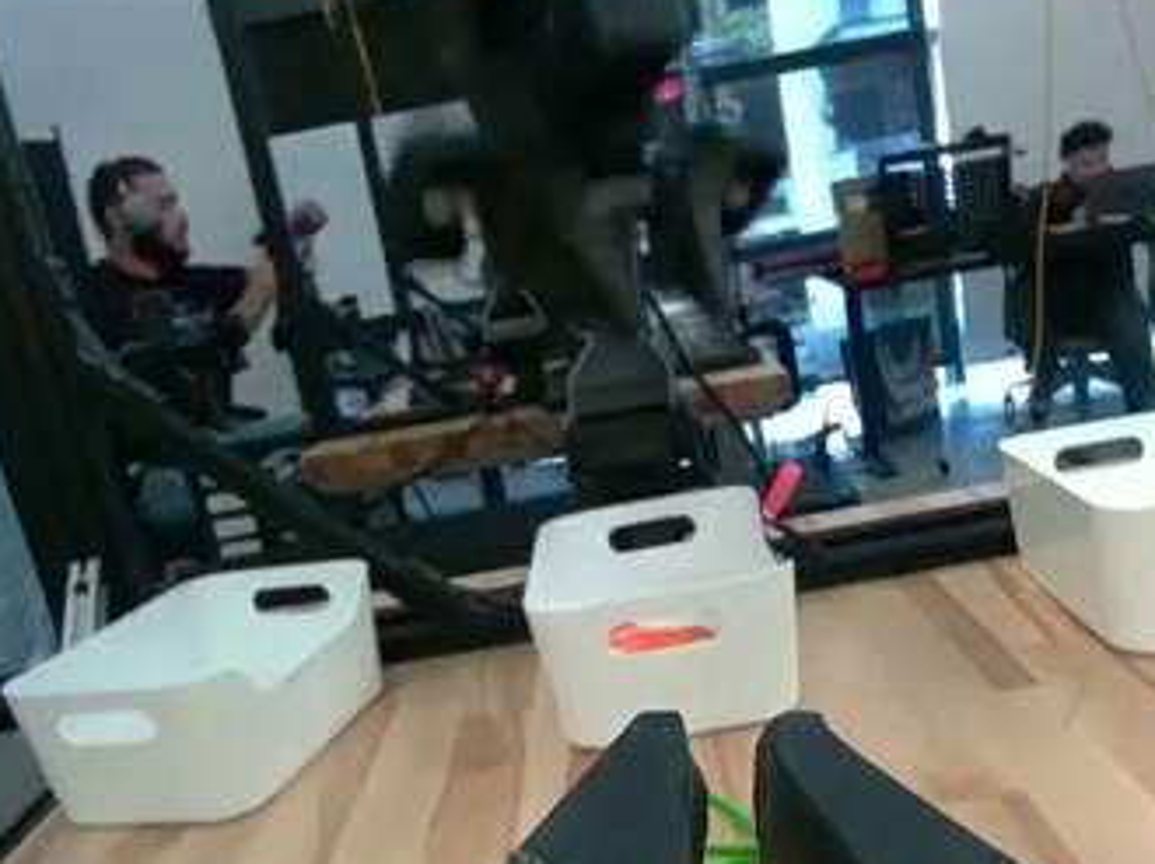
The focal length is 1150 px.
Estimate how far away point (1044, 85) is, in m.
3.805
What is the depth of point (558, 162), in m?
0.462
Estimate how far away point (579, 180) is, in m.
0.464
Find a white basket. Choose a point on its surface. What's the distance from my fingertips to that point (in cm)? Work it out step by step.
Where the fingertips would meet: at (744, 781), depth ≈ 10.9 cm
White basket: at (190, 704), depth ≈ 56.7 cm
Forward = object depth - fingertip depth = 56.7 - 10.9 = 45.8 cm
Right of the fingertips ≈ -23.1 cm
Down from the fingertips ≈ 4.0 cm
Total distance = sqrt(forward^2 + right^2 + down^2) = sqrt(45.8^2 + (-23.1)^2 + 4.0^2) = 51.5 cm
